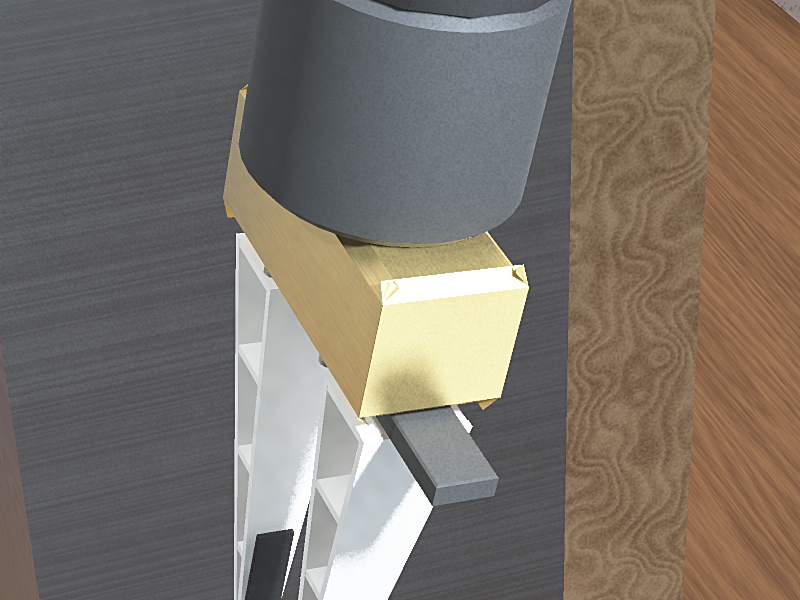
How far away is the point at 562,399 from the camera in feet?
3.654

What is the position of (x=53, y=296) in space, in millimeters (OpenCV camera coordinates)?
(-156, -2, 983)

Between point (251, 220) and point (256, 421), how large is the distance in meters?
0.057

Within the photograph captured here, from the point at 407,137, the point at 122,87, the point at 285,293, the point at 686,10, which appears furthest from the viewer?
the point at 686,10

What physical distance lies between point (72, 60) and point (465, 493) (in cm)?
51.1

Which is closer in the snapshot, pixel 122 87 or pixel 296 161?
pixel 296 161

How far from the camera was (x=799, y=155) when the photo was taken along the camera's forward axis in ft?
8.024

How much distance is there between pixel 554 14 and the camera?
0.439 meters

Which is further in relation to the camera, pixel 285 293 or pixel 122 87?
pixel 122 87

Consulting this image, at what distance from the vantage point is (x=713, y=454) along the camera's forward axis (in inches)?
78.07

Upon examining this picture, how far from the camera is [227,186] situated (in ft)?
1.704

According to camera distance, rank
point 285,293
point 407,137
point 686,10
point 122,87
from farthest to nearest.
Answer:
point 686,10
point 122,87
point 285,293
point 407,137

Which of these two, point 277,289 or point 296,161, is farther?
point 277,289

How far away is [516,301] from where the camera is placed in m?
0.463

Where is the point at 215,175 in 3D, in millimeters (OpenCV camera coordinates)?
(-83, -56, 979)

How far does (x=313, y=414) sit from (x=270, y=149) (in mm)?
106

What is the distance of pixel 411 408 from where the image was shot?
469 millimetres

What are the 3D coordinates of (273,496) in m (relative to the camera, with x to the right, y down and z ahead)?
(-0.032, 0.050, 0.556)

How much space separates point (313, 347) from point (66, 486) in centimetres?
53.3

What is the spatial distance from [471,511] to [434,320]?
0.685m

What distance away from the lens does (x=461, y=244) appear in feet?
1.522

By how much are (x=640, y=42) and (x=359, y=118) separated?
1.073 m

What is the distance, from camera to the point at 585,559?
1719 mm
